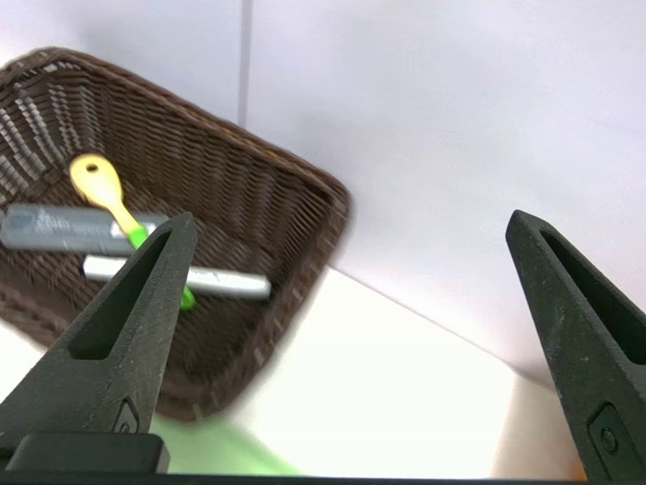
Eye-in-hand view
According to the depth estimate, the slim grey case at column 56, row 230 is 34.2 centimetres from the camera.
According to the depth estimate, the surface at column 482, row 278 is 33.1 centimetres from the camera.
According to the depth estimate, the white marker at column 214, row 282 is 34.9 centimetres from the camera.
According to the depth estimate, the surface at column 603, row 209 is 24.8 centimetres from the camera.
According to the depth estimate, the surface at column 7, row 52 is 42.4 centimetres from the camera.
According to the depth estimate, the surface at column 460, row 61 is 23.1 centimetres from the camera.
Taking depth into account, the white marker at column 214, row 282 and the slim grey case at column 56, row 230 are 13.3 centimetres apart.
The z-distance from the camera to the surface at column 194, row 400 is 22.4 centimetres.
